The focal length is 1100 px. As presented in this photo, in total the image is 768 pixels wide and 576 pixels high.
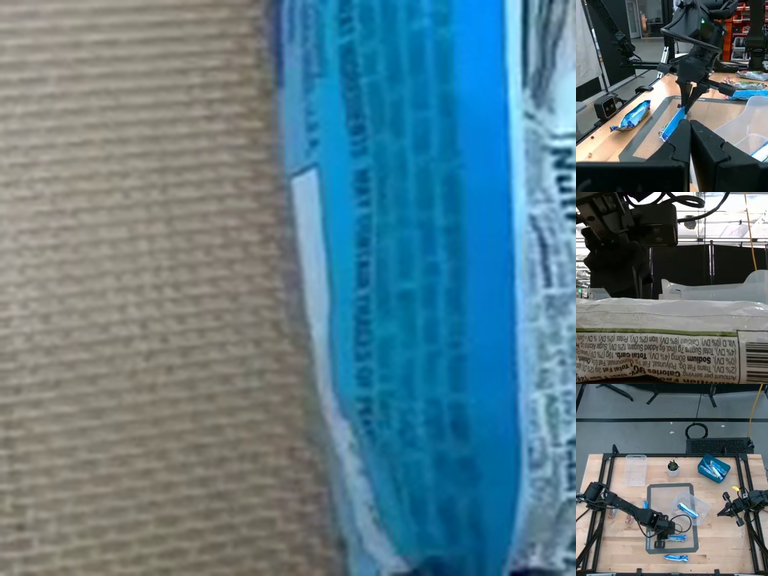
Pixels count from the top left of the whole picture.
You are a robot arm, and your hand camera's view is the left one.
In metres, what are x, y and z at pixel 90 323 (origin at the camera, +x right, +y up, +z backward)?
(-0.021, -0.004, -0.122)

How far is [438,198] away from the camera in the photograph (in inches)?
4.45

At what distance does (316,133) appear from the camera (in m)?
0.120

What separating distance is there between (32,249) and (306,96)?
0.034m

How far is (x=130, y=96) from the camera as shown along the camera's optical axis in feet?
0.414

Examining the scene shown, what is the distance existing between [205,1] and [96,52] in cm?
1.4

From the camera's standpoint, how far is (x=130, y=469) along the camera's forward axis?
4.73 inches

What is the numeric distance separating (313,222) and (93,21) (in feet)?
0.108

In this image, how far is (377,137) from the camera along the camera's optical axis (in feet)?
0.381

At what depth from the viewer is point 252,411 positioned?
0.405 ft

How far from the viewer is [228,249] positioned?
0.126 metres

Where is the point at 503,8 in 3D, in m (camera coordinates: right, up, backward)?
(0.022, 0.028, -0.112)

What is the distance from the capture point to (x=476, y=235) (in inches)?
4.41

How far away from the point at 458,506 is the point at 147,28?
63 mm
